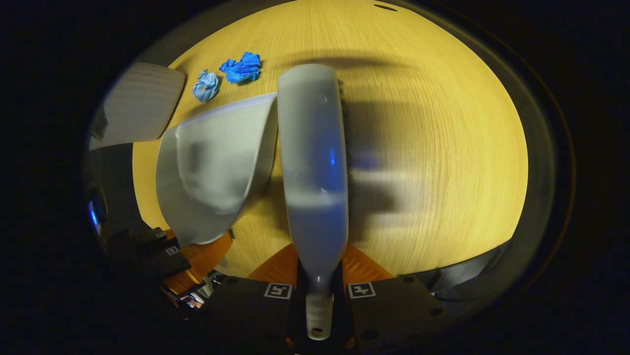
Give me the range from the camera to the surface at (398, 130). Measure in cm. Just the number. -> 12.2
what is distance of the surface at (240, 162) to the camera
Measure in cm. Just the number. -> 17.6
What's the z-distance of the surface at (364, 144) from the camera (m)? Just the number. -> 0.135
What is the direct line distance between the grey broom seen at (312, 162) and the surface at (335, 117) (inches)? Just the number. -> 1.2
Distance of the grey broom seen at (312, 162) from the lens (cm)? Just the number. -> 7.9
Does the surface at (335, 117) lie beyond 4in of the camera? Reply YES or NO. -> NO
